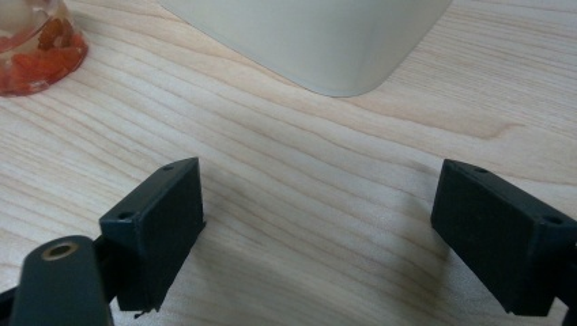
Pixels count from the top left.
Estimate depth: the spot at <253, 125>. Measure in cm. 12.1
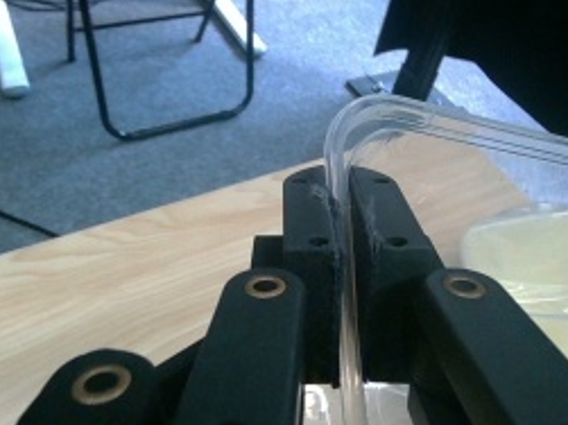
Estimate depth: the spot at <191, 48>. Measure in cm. 158.6
